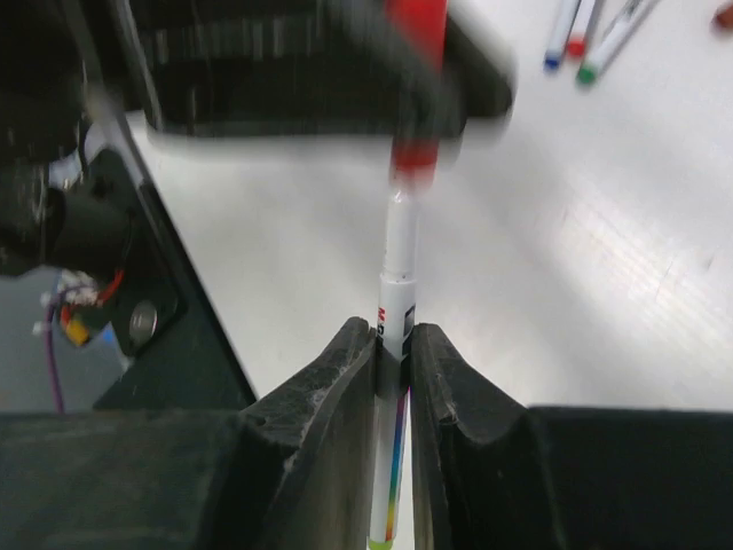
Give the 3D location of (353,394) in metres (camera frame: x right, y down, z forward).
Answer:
(-0.002, 0.022, 0.090)

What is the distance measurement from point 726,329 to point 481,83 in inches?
7.07

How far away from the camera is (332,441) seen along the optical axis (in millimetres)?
64

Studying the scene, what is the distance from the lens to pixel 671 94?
0.767 feet

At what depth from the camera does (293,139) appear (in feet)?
0.38

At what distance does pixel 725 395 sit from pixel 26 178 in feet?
1.33

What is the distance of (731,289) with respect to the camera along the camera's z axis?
0.21 meters

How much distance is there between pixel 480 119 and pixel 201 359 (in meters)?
0.30

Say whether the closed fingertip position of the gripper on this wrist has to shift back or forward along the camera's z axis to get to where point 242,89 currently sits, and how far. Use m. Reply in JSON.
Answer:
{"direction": "back", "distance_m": 0.026}

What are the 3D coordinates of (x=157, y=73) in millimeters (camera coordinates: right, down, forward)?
(-51, -49, 123)

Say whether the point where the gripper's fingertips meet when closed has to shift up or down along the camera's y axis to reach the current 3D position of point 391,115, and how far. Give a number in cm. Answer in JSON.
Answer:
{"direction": "up", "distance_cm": 5.0}

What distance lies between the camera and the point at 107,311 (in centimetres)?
41.4

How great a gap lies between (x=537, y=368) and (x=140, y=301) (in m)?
0.30

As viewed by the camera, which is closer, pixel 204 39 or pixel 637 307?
pixel 204 39

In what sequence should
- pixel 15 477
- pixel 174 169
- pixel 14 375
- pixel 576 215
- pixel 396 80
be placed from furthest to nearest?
pixel 14 375
pixel 174 169
pixel 576 215
pixel 396 80
pixel 15 477

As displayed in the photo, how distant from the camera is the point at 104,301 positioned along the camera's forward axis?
1.365ft

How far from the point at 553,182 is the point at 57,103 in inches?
9.25

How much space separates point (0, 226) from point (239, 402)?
0.18 meters

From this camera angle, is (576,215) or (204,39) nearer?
(204,39)

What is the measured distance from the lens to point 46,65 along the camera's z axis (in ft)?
0.70

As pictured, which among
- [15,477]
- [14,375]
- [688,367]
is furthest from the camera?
[14,375]

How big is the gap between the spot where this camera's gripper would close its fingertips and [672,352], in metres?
0.15

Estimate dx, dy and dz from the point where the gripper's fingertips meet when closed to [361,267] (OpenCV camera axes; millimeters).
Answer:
(-11, -22, 160)

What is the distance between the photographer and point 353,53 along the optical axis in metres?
0.10

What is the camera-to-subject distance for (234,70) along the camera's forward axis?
0.12 meters

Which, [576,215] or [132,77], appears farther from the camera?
[576,215]

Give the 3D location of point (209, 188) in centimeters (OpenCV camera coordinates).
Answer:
(-12.2, -6.8, 39.6)
